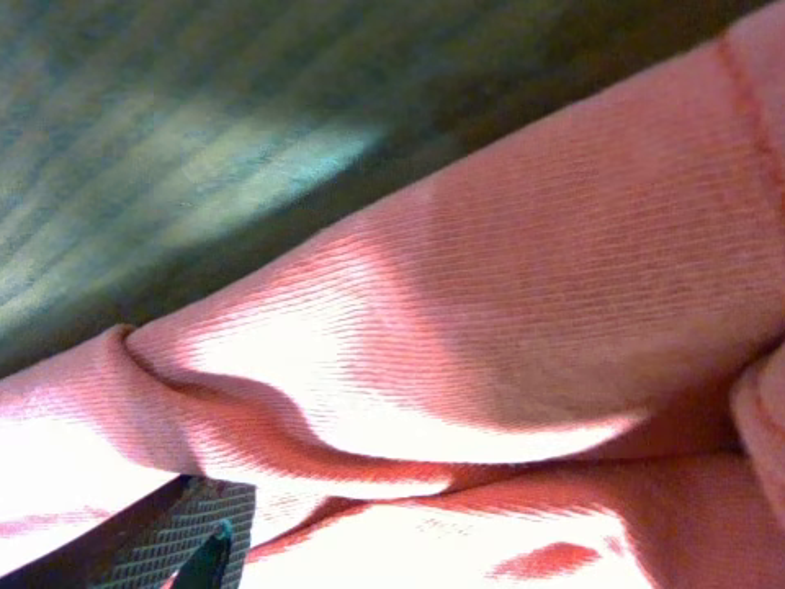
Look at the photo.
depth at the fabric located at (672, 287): 6 cm
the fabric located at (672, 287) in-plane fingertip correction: 2 cm to the right, 5 cm up
